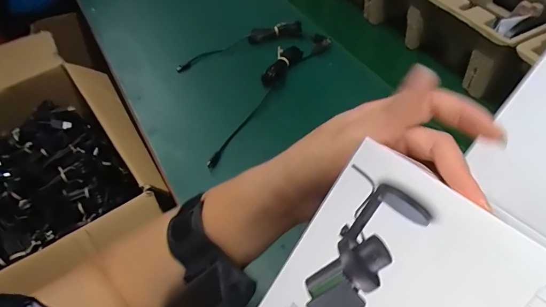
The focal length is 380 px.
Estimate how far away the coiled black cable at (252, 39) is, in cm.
63.6
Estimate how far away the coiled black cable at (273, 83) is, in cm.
56.1
